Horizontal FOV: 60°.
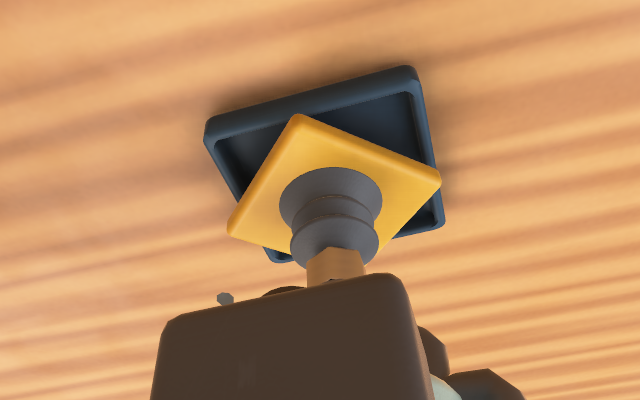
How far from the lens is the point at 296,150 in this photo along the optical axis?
121mm

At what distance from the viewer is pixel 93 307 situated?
188 mm

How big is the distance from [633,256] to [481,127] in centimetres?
8.4

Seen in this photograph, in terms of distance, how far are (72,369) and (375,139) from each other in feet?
0.518

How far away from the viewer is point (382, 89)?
0.122 m

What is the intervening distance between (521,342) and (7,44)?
0.200m

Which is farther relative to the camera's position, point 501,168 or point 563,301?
point 563,301

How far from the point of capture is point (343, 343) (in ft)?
0.200

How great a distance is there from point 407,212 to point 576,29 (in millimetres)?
56

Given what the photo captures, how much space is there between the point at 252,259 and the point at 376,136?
0.201ft

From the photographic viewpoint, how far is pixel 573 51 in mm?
127

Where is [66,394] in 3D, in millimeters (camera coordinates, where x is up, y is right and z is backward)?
(-81, -106, -231)

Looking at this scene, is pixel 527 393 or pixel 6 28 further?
pixel 527 393

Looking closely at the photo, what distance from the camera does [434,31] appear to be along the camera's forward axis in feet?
0.399

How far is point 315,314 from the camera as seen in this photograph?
0.064 m

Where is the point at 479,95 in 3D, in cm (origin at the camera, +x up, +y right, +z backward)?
(2.5, 3.9, -13.4)

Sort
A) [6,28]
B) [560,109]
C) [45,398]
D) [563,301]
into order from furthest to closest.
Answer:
1. [45,398]
2. [563,301]
3. [560,109]
4. [6,28]

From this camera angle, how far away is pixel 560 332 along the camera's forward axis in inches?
8.54

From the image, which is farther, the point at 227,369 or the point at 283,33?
the point at 283,33

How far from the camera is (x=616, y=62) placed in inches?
5.11

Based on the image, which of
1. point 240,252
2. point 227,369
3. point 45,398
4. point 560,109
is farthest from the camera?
point 45,398

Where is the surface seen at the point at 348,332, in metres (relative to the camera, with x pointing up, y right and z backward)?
(-0.015, 0.003, -0.062)

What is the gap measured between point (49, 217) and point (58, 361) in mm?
83
